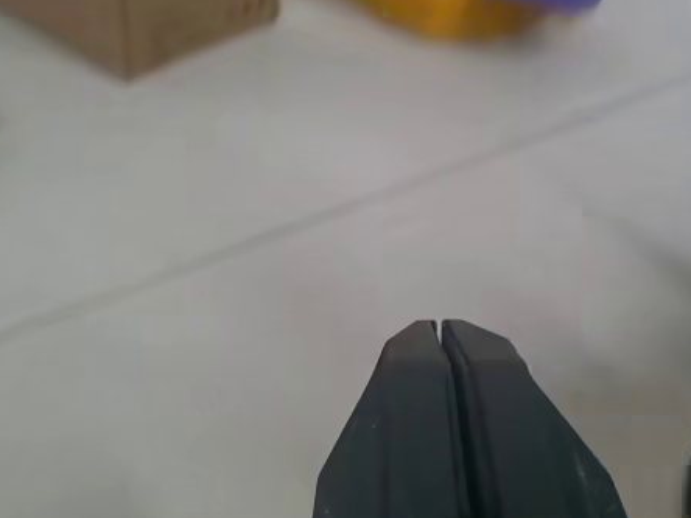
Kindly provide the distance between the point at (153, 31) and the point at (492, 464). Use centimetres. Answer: about 30.5 centimetres
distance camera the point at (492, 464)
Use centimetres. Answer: about 6.0 centimetres
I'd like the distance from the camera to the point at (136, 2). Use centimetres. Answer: about 29.6 centimetres
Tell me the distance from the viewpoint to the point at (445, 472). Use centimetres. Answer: about 6.0 centimetres
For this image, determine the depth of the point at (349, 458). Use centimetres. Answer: about 6.4 centimetres
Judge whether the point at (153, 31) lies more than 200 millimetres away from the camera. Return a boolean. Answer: true
